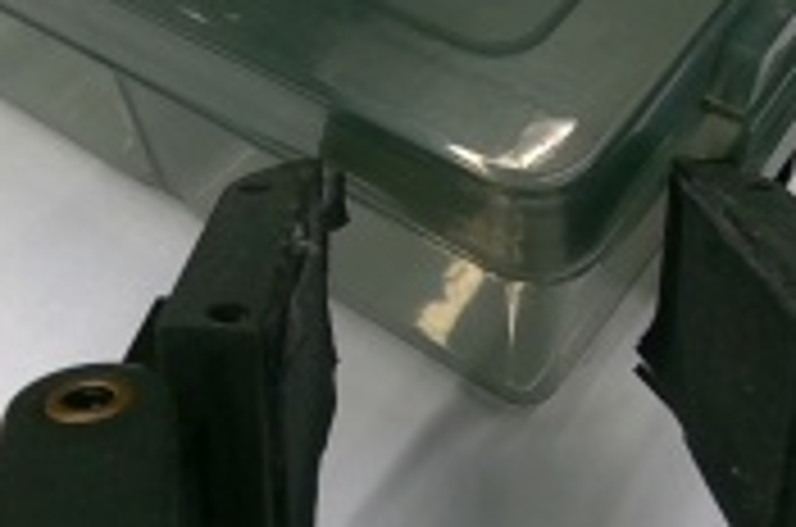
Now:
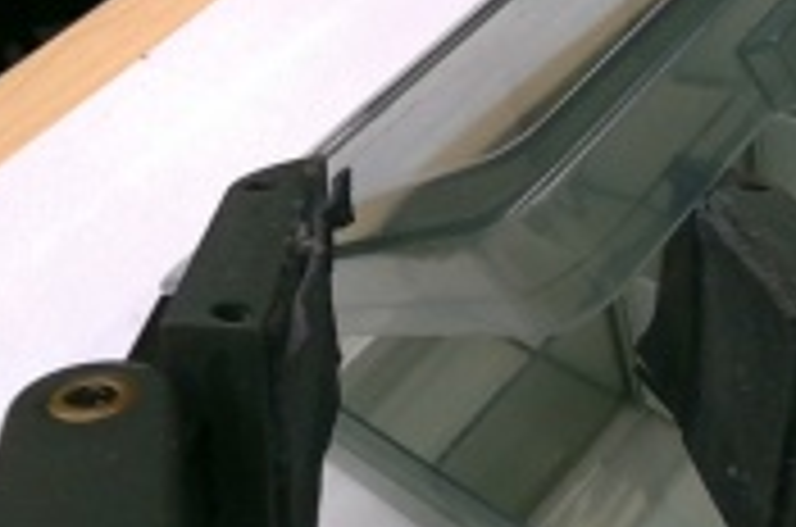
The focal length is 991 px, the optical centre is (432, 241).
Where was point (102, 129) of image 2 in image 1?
out of view
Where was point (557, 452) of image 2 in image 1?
hidden
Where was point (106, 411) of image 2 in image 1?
on the gripper
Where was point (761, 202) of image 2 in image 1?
on the gripper
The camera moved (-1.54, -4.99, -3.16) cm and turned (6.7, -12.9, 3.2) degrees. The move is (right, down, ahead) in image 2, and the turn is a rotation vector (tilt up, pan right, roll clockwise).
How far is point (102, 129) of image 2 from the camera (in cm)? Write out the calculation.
In image 1: out of view, so can't triangulate
Depth by eye ≈ 33.6 cm
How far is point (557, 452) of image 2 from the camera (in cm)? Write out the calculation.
In image 1: hidden, so can't triangulate
Depth by eye ≈ 19.2 cm
